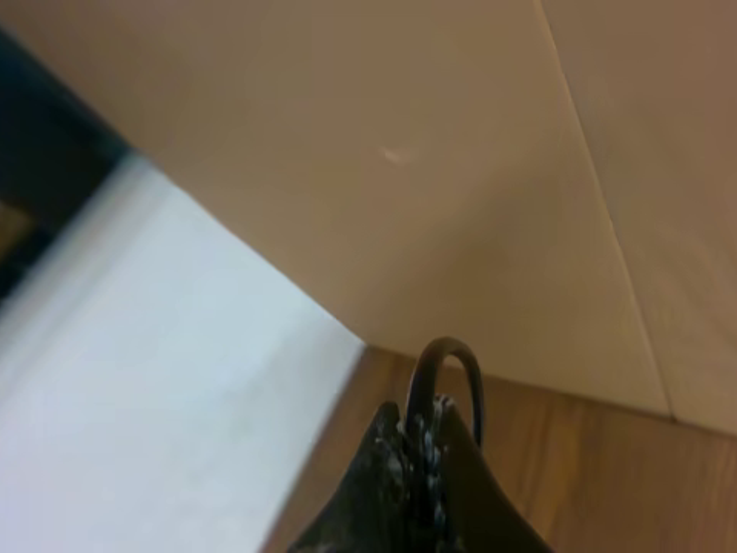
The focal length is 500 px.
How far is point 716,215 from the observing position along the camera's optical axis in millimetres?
234

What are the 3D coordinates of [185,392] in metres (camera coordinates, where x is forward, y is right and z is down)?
(0.545, -0.194, 0.123)

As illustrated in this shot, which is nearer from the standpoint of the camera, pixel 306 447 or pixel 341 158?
pixel 341 158

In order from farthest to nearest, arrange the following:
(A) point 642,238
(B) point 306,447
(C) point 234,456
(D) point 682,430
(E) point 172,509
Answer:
1. (B) point 306,447
2. (C) point 234,456
3. (E) point 172,509
4. (D) point 682,430
5. (A) point 642,238

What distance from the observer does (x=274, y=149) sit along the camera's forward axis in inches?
14.32

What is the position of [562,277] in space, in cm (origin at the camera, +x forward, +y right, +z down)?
(34.1, 13.7, 0.1)

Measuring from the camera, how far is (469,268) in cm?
38.9

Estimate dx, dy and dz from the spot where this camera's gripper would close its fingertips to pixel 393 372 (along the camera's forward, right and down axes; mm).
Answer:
(599, 30, 99)

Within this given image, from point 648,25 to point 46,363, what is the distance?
50.1 cm

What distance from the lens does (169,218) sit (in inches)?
20.35

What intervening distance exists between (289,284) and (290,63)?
38.4cm

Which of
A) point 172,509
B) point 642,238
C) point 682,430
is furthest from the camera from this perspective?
point 172,509

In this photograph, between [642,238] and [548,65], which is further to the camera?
[642,238]

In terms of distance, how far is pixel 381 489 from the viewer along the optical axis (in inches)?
2.66

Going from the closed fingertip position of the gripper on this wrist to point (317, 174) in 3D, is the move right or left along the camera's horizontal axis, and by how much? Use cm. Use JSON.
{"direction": "left", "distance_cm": 4.4}

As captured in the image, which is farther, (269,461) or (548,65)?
(269,461)

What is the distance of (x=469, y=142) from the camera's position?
26.6 centimetres

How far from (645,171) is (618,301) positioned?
0.441 ft

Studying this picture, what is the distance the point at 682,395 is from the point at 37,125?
0.625 m

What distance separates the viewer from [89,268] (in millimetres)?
485

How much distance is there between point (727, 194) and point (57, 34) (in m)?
0.429

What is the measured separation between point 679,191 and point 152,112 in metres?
0.371

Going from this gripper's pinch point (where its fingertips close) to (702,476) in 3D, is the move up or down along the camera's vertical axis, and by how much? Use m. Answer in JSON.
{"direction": "down", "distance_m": 0.147}

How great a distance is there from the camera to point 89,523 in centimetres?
48.9

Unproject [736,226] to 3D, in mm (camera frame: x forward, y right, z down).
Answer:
(234, 183, -25)

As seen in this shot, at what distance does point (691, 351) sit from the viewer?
351 millimetres

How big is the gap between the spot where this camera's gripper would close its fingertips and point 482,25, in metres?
0.181
